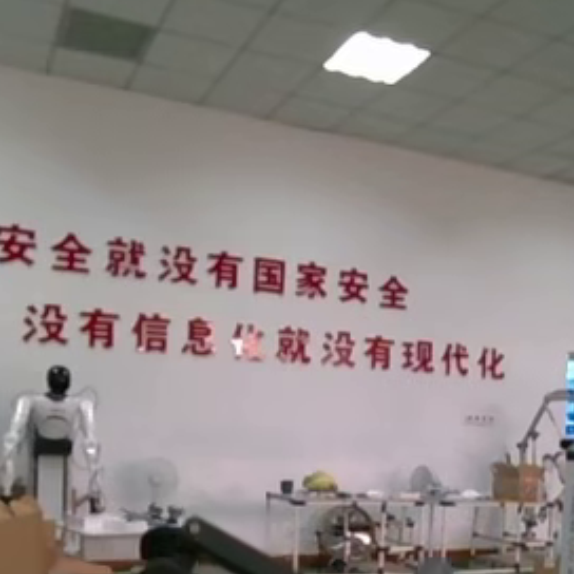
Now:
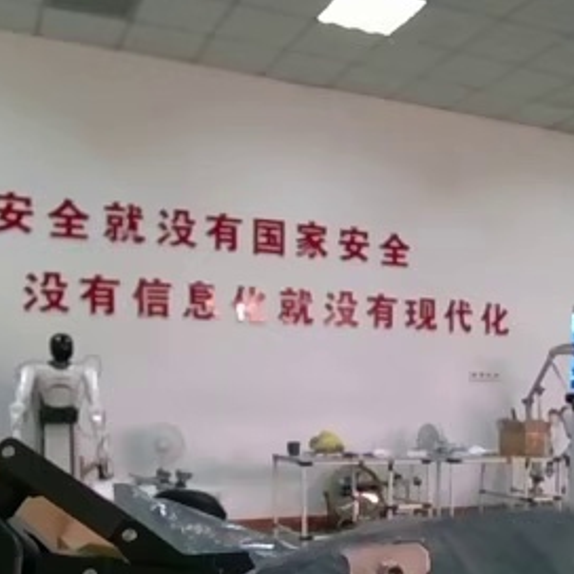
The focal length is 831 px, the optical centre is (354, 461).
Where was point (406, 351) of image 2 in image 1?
[402, 392]
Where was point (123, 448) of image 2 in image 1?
[116, 482]
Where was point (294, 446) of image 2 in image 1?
[287, 484]
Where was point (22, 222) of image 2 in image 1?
[24, 254]
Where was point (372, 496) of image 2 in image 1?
[364, 537]
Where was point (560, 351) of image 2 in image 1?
[555, 397]
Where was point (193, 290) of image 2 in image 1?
[192, 326]
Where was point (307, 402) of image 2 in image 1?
[301, 440]
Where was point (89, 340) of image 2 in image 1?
[86, 373]
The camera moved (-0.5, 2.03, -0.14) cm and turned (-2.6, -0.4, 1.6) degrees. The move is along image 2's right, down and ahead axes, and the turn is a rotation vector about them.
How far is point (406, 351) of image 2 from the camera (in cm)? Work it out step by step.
In image 1: (402, 392)
Lens distortion: small
With the camera's turn undone = (402, 392) rotated by (2.6, 0.4, -1.6) degrees = (406, 352)
Parallax in y = 352 - 351 = 1 px, too small to triangulate
Depth ≈ 770.4 cm
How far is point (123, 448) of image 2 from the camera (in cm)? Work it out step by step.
In image 1: (116, 482)
Lens distortion: small
With the camera's turn undone = (116, 482) rotated by (2.6, 0.4, -1.6) degrees = (122, 451)
Parallax in y = 451 - 448 = 3 px, too small to triangulate
Depth ≈ 677.3 cm
